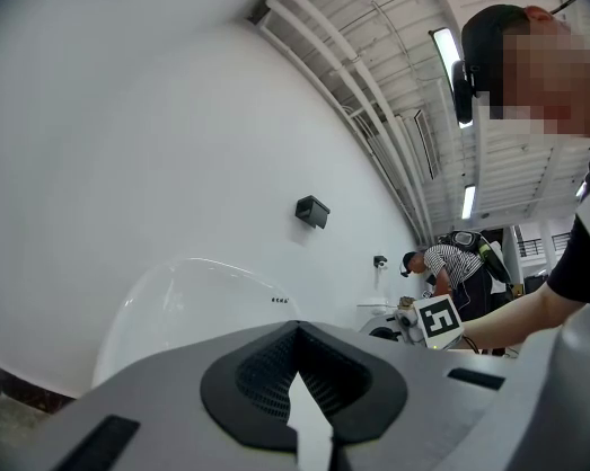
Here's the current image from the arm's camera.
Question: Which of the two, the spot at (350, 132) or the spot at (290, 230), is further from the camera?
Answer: The spot at (350, 132)

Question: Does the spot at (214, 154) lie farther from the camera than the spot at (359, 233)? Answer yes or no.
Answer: No

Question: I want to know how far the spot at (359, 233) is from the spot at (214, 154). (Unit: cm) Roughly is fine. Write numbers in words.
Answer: One hundred sixteen centimetres

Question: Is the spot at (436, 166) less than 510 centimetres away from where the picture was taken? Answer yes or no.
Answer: Yes

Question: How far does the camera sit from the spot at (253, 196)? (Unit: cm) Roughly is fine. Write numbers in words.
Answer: Seventy-three centimetres

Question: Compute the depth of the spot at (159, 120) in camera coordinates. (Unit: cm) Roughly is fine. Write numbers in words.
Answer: Forty-eight centimetres

